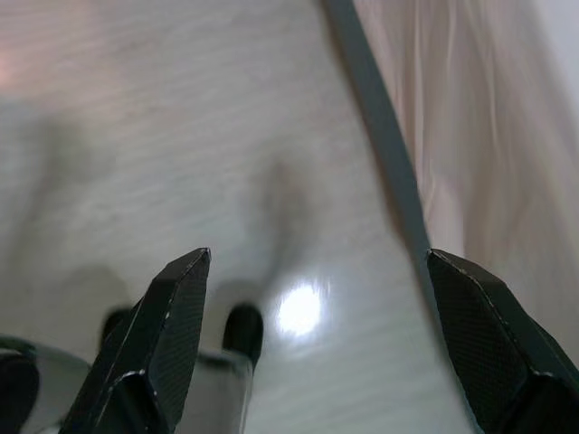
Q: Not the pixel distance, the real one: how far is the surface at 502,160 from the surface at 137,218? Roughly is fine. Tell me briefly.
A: The real-world distance between the surface at 502,160 and the surface at 137,218 is approximately 63 centimetres.
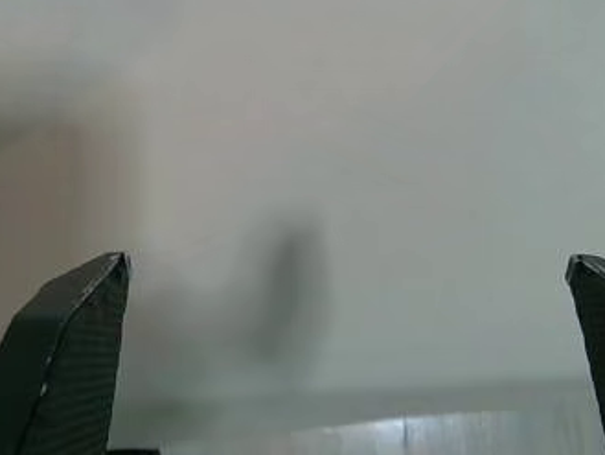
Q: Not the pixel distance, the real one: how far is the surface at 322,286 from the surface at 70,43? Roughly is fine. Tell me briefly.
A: The real-world distance between the surface at 322,286 and the surface at 70,43 is approximately 12 centimetres.
